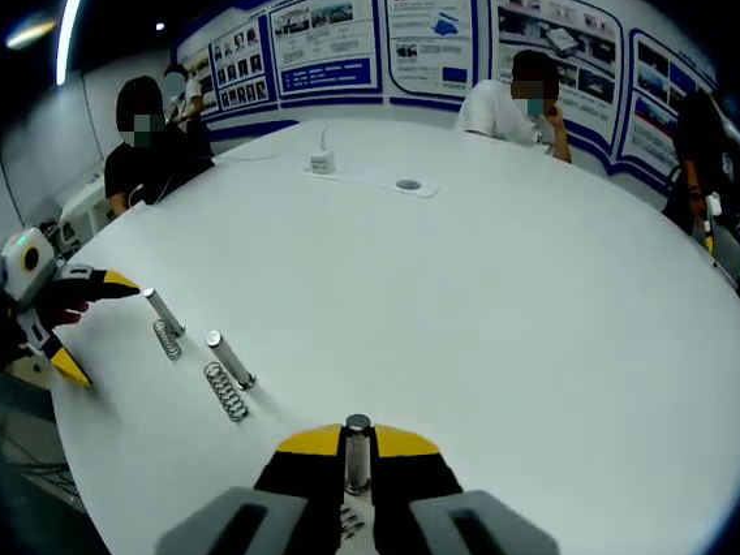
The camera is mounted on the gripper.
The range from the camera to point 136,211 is 50 centimeters.
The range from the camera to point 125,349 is 20 centimeters.
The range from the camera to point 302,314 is 23 centimeters.
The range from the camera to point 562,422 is 14 centimeters.
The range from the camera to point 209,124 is 307 centimeters.
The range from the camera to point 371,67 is 174 centimeters.
